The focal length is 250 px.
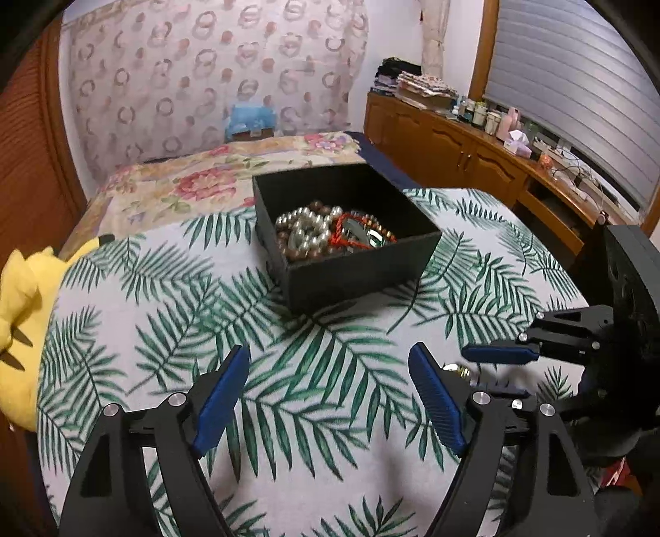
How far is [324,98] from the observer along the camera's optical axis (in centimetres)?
162.9

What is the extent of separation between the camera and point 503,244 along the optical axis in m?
0.289

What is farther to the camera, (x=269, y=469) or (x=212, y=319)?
(x=212, y=319)

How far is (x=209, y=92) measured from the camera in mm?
1295

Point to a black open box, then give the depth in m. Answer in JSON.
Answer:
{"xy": [363, 269], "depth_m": 0.180}

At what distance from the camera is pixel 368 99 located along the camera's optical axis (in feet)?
5.791

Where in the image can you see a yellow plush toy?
(20, 313)

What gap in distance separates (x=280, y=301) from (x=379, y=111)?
6.903ft

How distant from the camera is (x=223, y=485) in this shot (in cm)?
10.8

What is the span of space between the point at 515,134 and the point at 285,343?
4.867 feet

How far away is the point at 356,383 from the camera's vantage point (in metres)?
0.164

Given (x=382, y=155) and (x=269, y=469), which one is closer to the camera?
(x=269, y=469)

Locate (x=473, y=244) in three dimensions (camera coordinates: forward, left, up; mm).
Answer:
(278, -179, 46)

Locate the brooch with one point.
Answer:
[456, 368]

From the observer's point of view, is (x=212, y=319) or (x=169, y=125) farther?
(x=169, y=125)

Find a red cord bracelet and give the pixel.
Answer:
(354,235)

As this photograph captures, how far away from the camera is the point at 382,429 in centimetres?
14.4

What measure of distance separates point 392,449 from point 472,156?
147.3 centimetres

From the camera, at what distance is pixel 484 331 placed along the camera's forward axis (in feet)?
0.650

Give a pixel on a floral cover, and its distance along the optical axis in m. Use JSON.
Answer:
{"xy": [215, 181], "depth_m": 0.886}

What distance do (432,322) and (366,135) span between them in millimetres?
2239

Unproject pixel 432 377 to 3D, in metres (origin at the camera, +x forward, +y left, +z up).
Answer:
(0.089, -0.040, -0.038)
